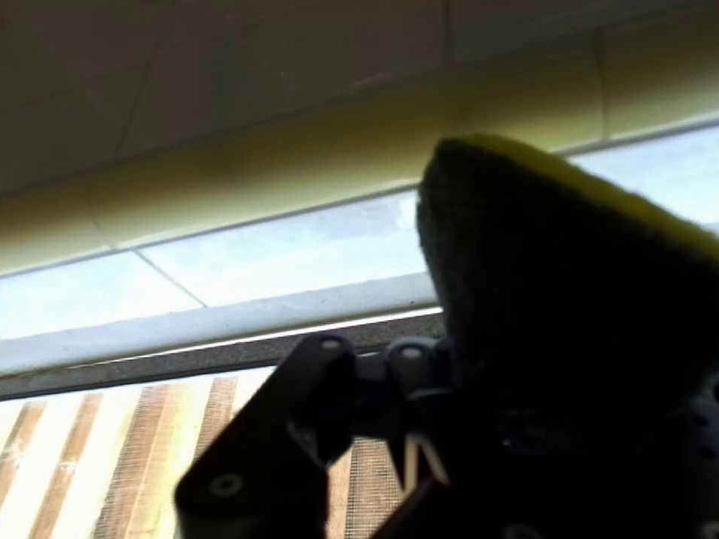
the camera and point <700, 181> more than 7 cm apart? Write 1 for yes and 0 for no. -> 1
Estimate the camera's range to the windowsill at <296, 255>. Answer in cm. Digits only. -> 17.9
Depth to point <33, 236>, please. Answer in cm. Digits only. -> 18.5
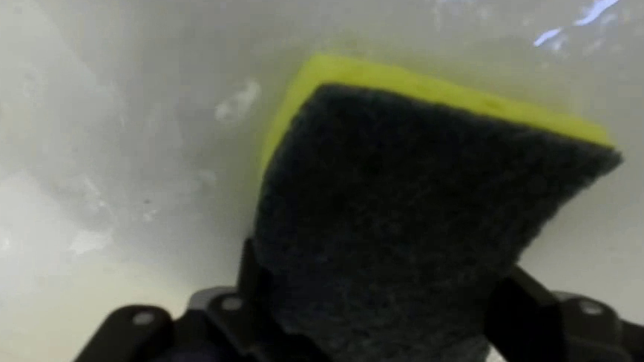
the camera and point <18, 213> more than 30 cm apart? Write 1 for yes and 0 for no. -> 0
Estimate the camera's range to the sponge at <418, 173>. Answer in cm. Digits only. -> 12.6
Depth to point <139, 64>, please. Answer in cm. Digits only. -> 12.4
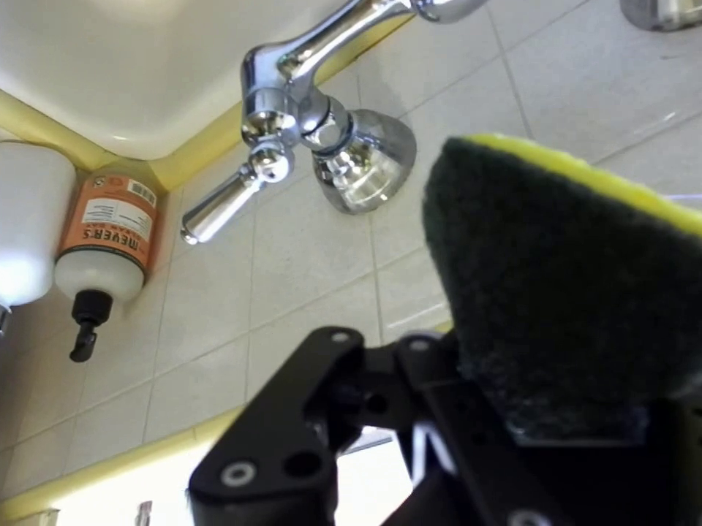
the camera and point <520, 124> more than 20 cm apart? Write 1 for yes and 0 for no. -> 1
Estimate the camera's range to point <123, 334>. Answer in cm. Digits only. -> 48.1
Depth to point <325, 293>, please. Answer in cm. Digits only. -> 33.5
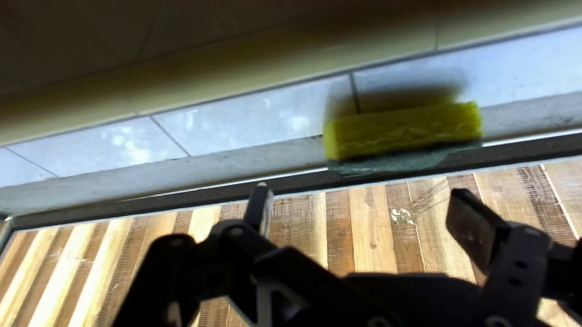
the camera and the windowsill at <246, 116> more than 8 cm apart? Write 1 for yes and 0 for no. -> 1
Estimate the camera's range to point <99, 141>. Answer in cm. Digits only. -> 19.9
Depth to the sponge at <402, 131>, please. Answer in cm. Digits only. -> 15.9
